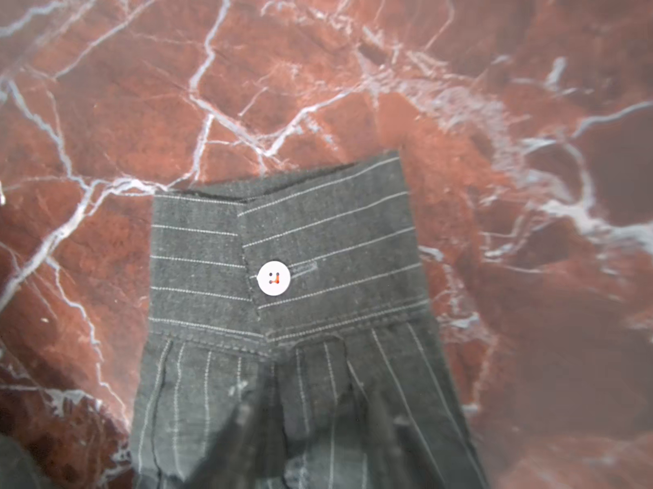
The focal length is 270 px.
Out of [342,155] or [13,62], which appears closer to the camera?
[342,155]

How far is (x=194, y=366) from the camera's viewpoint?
0.098 metres

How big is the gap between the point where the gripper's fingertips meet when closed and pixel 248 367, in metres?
0.024

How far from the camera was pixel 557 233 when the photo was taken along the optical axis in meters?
0.095

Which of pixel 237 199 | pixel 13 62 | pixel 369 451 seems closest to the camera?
pixel 369 451

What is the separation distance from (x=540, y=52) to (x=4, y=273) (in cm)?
23.9

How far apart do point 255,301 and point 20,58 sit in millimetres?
167

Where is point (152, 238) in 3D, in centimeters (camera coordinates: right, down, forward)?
(-7.4, -0.2, 11.2)

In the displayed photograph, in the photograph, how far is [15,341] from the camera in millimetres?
117

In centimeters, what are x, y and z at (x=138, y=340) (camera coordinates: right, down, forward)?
(-7.9, 3.8, 11.0)

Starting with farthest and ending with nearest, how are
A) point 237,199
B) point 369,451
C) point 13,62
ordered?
point 13,62 > point 237,199 > point 369,451

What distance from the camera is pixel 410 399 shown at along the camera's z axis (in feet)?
0.292

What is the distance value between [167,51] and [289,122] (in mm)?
66

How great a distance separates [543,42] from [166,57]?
0.146m

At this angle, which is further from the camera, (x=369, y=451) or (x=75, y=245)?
(x=75, y=245)

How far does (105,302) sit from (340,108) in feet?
0.407

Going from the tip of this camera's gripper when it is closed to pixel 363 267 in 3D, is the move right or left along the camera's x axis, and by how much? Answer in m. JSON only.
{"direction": "right", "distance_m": 0.019}

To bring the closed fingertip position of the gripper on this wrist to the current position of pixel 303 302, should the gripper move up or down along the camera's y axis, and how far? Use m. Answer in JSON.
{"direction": "up", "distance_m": 0.032}

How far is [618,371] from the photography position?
9.1 cm

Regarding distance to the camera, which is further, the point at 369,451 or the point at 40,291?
the point at 40,291

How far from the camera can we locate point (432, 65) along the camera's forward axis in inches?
4.07

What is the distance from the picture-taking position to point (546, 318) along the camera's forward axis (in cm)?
9.4

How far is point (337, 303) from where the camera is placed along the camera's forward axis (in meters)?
0.095

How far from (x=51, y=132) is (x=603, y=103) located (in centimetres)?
22.2

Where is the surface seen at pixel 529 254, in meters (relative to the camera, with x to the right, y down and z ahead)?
(0.067, 0.003, 0.096)

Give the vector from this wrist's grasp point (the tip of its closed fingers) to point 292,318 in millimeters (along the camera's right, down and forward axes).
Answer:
(-6, -27, 2)

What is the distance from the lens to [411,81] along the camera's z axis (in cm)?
10.4
